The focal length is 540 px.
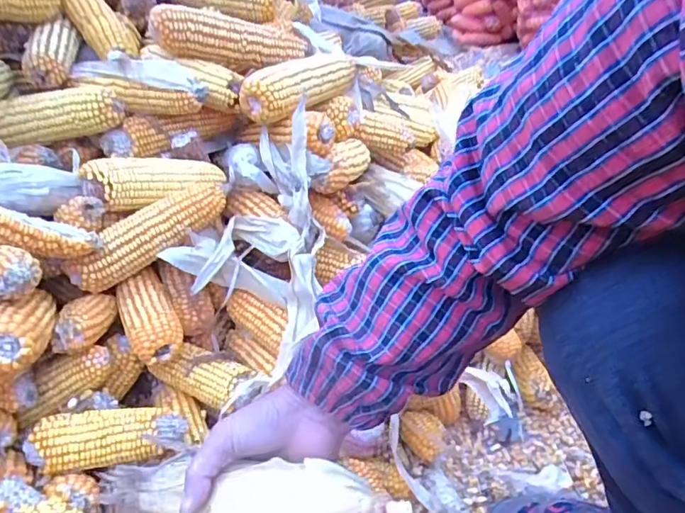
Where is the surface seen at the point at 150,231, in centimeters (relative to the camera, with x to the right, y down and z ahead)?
(-18.8, -2.5, 52.9)

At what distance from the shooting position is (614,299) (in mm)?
286

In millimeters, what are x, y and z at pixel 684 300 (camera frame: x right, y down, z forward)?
(169, 22, 266)

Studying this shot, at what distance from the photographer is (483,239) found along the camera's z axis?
1.050 feet

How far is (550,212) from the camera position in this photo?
280 millimetres

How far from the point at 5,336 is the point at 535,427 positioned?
59.7 centimetres

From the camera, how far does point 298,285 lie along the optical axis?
54.8 cm

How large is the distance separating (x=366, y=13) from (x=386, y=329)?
62.6cm

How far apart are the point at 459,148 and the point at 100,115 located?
14.86 inches

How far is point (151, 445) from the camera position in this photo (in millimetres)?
477

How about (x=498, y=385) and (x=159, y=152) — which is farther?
(x=159, y=152)

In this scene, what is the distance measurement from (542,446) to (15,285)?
0.596m

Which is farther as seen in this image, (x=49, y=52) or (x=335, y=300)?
(x=49, y=52)

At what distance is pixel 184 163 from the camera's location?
1.855ft

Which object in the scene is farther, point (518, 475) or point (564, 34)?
point (518, 475)

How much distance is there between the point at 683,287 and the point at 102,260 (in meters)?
0.474

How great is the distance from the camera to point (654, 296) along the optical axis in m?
0.271

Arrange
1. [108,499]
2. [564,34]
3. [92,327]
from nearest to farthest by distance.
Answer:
1. [564,34]
2. [108,499]
3. [92,327]

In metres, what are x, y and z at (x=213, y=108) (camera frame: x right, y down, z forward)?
(-0.141, -0.162, 0.587)

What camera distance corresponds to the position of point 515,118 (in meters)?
0.281

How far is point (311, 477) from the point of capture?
353 mm

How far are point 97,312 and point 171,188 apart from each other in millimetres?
142

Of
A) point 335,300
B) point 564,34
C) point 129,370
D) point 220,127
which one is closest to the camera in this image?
point 564,34
